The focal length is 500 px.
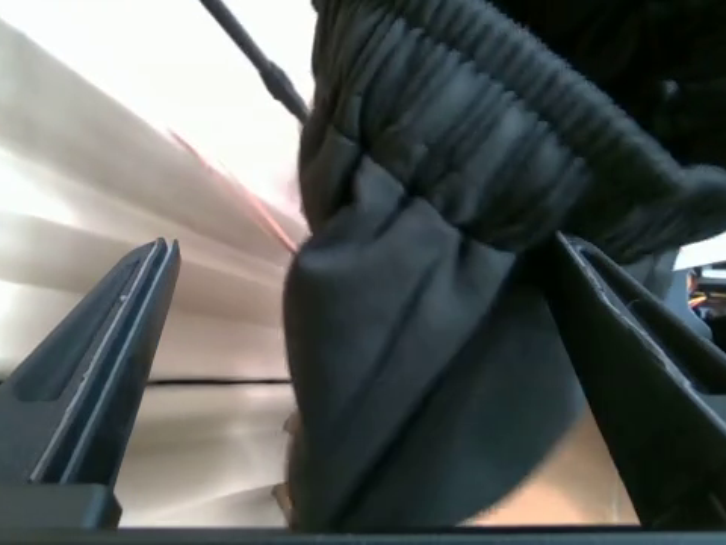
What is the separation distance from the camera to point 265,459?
1.159 metres

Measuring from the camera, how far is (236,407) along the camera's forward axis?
3.304ft

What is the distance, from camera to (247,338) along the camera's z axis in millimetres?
1069

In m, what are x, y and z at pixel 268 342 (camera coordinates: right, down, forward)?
(-0.228, 0.168, 1.162)

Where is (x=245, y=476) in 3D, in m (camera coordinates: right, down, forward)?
(-0.261, 0.451, 1.067)

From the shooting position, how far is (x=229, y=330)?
3.270ft

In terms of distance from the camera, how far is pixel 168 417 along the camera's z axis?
800mm

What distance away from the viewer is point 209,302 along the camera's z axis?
0.916m

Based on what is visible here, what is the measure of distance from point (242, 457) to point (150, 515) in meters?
0.285

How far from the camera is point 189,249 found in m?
0.834

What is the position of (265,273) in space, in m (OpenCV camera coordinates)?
(-0.226, 0.002, 1.116)

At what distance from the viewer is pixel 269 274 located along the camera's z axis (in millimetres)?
1140

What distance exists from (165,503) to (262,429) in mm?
349

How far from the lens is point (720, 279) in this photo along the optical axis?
38.36 inches
